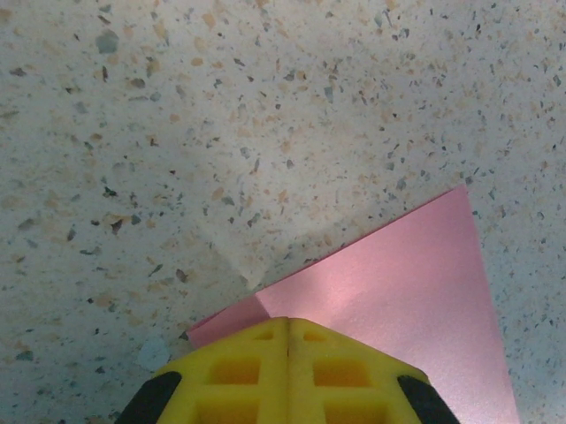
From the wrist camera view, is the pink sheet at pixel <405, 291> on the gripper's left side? Nope
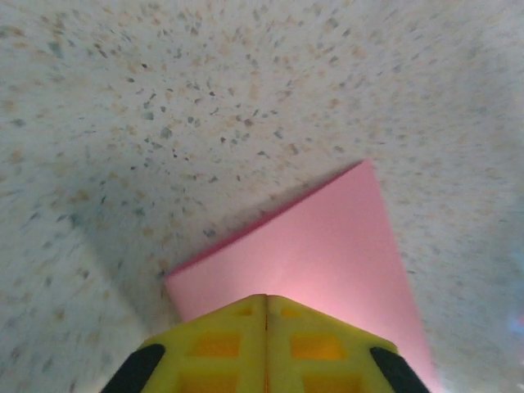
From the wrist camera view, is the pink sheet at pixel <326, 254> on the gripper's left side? Nope
